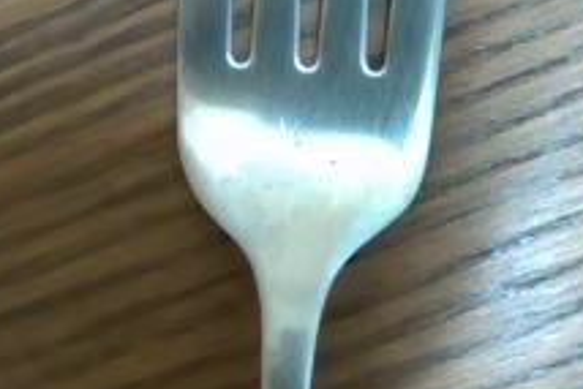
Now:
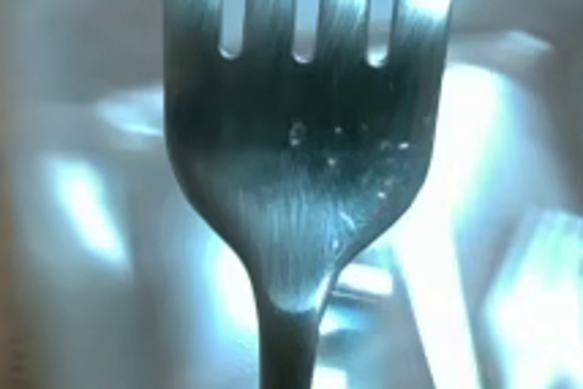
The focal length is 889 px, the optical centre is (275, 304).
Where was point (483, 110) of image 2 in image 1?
out of view
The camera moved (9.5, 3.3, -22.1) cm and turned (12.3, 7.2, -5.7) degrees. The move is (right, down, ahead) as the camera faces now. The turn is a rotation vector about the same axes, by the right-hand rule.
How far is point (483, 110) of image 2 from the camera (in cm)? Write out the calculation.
Match in image 1: out of view, so can't triangulate
Depth ≈ 32.2 cm
